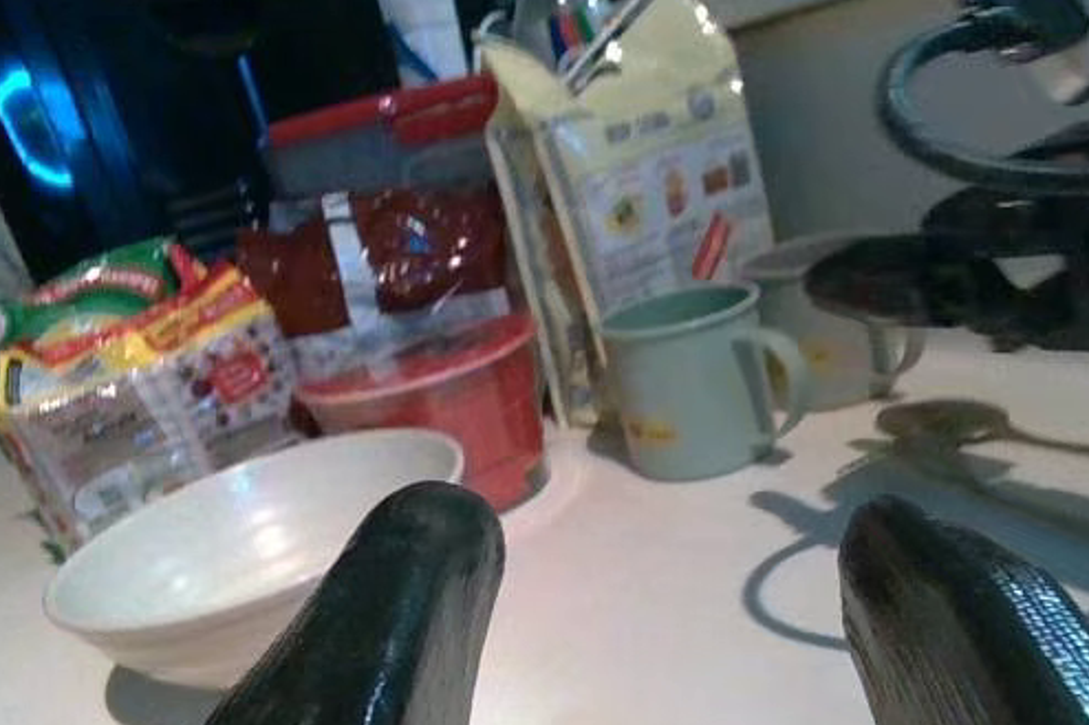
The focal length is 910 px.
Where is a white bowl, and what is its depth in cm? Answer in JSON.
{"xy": [186, 589], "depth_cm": 37.2}
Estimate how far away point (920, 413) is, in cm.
44.3
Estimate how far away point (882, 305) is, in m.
0.287
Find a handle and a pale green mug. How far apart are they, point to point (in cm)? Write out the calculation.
Handle: at (774, 344), depth: about 39.9 cm
Pale green mug: at (691, 347), depth: about 40.6 cm
Gap in the image plane: about 3.6 cm
Depth gap = 40.6 - 39.9 = 0.7 cm
Straight-line distance = sqrt(gap in the image plane^2 + depth gap^2) = sqrt(3.6^2 + 0.7^2) = 3.7 cm
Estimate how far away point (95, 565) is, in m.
0.351
